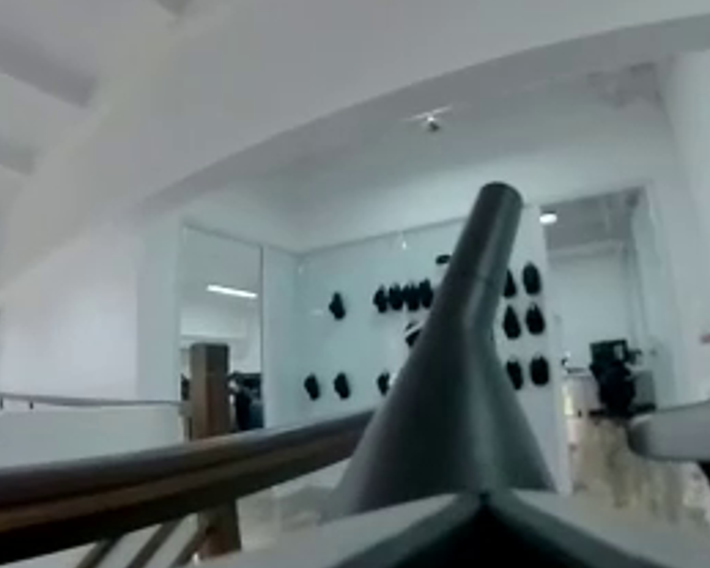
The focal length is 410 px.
(1) Which of these two is further from the camera: the spot at column 163, row 264, the spot at column 577, row 388?
Solution: the spot at column 577, row 388
(2) Say which is nearer to the lens: the spot at column 472, row 75 or the spot at column 330, row 289.
Solution: the spot at column 472, row 75
(3) checking depth order, the spot at column 552, row 111 or the spot at column 415, row 94 nearer the camera?
Solution: the spot at column 415, row 94
(4) I'm wondering how far the spot at column 415, row 94 is from the spot at column 577, row 388. Roughly is fine.
Solution: ~5.1 m
(5) Could you estimate how far the spot at column 642, row 185 is from the camera? Roughly is fine.
Solution: ~2.7 m
(6) Next, the distance between the spot at column 163, row 264 and the spot at column 552, row 111. Roughly is fine.
Solution: ~3.5 m
(7) Checking: how far is the spot at column 472, row 75 from the spot at column 330, row 289? Roughly is fine.
Solution: ~3.0 m
